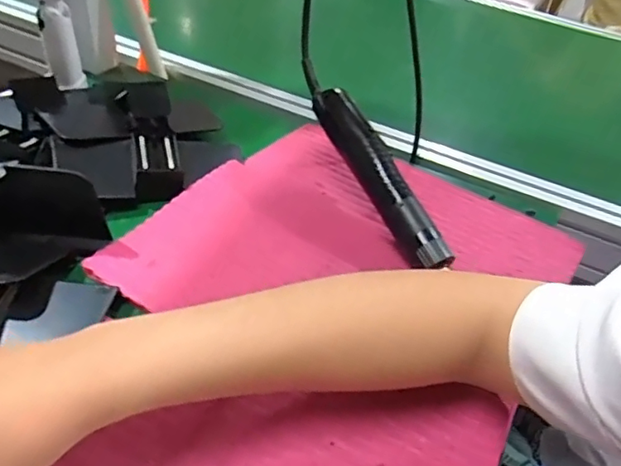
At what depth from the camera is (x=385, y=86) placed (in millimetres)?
1441

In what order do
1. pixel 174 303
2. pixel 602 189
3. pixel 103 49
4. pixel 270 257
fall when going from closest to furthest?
pixel 174 303
pixel 270 257
pixel 103 49
pixel 602 189

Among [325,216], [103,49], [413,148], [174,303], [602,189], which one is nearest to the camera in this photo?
[174,303]

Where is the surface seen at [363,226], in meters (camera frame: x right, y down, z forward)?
(0.050, -0.006, 0.499)

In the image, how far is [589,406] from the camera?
26.1 cm

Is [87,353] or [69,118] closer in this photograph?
[87,353]

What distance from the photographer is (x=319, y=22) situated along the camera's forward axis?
1.36m

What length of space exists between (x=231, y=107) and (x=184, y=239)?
226mm

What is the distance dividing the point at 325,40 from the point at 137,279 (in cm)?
112.0

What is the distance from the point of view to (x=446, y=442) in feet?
1.11

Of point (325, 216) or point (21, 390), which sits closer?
point (21, 390)

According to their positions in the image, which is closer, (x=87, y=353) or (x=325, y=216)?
(x=87, y=353)

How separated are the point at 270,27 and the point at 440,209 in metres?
1.14

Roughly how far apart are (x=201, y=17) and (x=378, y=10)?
1.899ft

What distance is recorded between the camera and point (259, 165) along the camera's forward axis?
1.783 ft

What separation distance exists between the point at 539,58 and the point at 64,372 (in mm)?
1109

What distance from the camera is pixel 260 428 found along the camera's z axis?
342 millimetres

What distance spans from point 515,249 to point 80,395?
373mm

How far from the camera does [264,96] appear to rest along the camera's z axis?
0.68 meters

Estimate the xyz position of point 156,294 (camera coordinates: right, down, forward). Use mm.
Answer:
(-111, 45, 417)

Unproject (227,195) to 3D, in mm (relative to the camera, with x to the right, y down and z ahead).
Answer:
(-72, -34, 502)

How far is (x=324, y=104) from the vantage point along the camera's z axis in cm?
51.1

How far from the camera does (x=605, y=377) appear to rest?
9.77 inches
